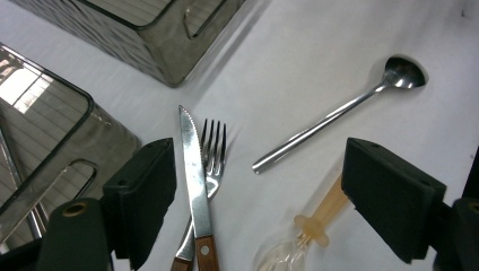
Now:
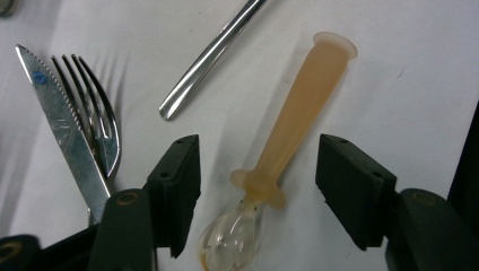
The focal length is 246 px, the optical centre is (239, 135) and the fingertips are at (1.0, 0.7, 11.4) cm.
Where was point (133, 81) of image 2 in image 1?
[240, 144]
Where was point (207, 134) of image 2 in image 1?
[280, 189]
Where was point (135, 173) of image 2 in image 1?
[225, 201]
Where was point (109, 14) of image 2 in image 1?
[235, 101]
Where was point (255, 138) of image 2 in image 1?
[310, 199]
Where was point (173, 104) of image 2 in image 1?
[262, 164]
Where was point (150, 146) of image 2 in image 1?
[240, 186]
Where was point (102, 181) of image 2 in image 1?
[205, 199]
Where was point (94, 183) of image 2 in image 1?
[200, 199]
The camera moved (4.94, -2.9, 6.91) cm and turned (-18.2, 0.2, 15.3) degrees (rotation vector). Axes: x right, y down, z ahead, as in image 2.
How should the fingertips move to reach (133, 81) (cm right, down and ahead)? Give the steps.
Match in image 1: (240, 144)
Lens distortion: small
Corrected for the turn = (240, 144) rotated by (18.2, -0.2, -15.3) degrees = (231, 64)
Disparity in x = 231 - 133 = 98 px
Pixels from centre = 231 - 239 = -8 px
Depth = (focal length × move right - pixels from centre × move ahead) / disparity = (246 × 4.94 - (-8) × 6.91) / 98 = (1215.24 - (-55.28)) / 98 = 1270.52 / 98 = 13.0 cm
Right of the camera = (x - centre x) × depth / focal length = (133 - 239) × 13.0 / 246 = -5.6 cm
Down from the camera = (y - centre y) × depth / focal length = (81 - 135) × 13.0 / 246 = -2.9 cm
From the fingertips = (right, down, depth) - fingertips = (-5.6, -2.9, 13.0) - (1.0, 0.7, 11.4) = (-6.6, -3.6, 1.6) cm
Between the fingers? no
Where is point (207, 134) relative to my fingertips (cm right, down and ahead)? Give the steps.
Match in image 1: (280, 189)
Lens distortion: small
Corrected for the turn = (280, 189) rotated by (18.2, -0.2, -15.3) degrees = (281, 98)
Disparity in x = 281 - 207 = 74 px
Pixels from centre = 281 - 239 = 42 px
Depth = (focal length × move right - pixels from centre × move ahead) / disparity = (246 × 4.94 - 42 × 6.91) / 74 = (1215.24 - 290.22) / 74 = 925.02 / 74 = 12.5 cm
Right of the camera = (x - centre x) × depth / focal length = (207 - 239) × 12.5 / 246 = -1.6 cm
Down from the camera = (y - centre y) × depth / focal length = (134 - 135) × 12.5 / 246 = -0.1 cm
From the fingertips = (right, down, depth) - fingertips = (-1.6, -0.1, 12.5) - (1.0, 0.7, 11.4) = (-2.6, -0.8, 1.1) cm
Between the fingers? maybe
